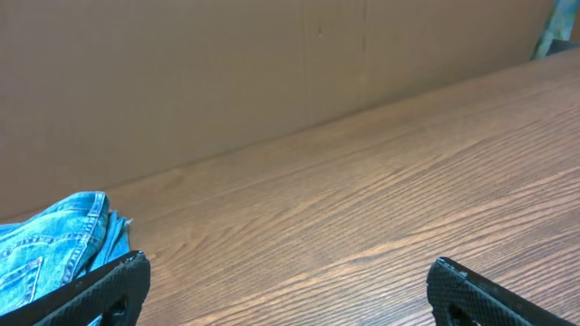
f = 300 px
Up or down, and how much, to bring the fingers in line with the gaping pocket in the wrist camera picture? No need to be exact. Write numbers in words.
Down by eighteen centimetres
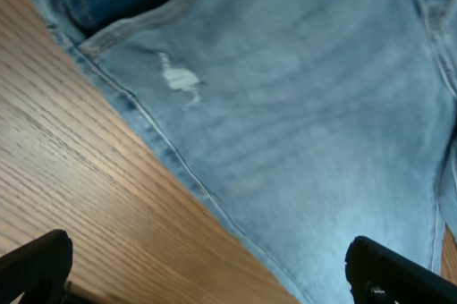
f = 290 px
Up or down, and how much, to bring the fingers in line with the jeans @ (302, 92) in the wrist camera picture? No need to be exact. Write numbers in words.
Up by one centimetre
